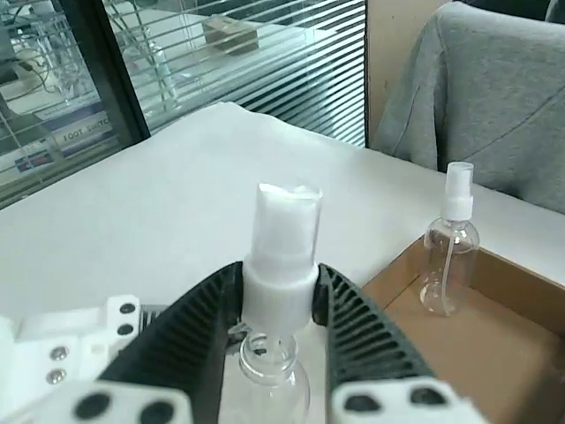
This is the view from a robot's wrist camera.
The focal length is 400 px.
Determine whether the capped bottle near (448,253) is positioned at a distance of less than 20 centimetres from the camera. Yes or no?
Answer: No.
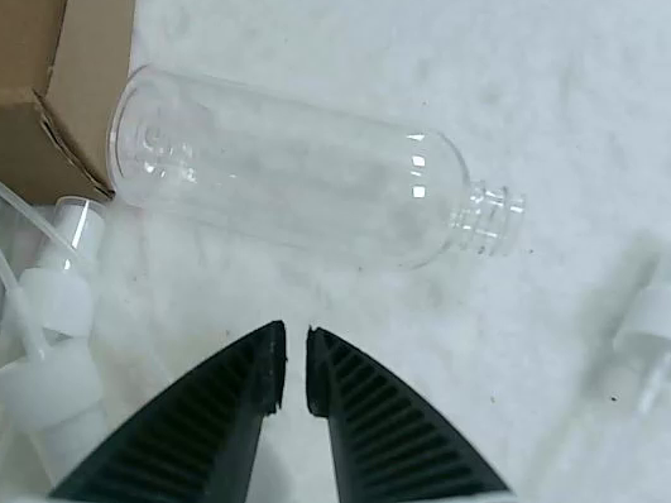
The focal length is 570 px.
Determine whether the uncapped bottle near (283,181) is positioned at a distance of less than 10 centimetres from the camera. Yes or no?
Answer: No.
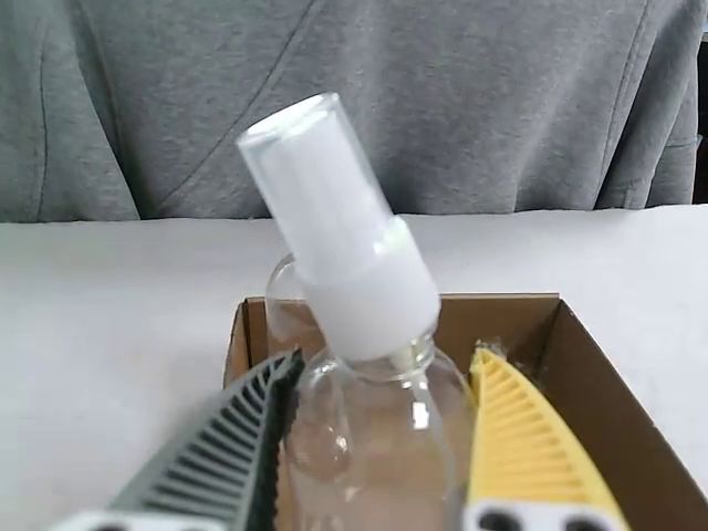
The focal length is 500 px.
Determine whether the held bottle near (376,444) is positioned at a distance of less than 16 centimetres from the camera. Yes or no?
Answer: Yes.
